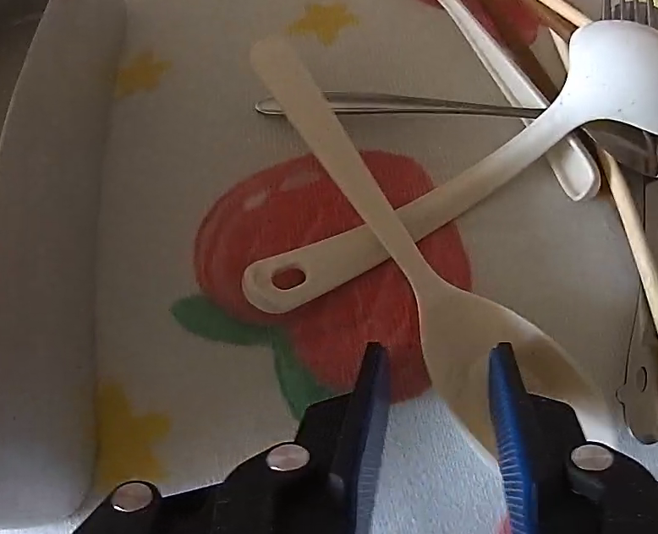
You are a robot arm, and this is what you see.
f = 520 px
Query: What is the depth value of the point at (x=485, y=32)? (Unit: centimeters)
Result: 16.9 centimeters
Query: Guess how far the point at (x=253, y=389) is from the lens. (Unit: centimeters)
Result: 13.3 centimeters
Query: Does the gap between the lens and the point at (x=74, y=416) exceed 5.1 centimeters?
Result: yes
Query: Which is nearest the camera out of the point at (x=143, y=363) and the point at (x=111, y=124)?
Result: the point at (x=143, y=363)
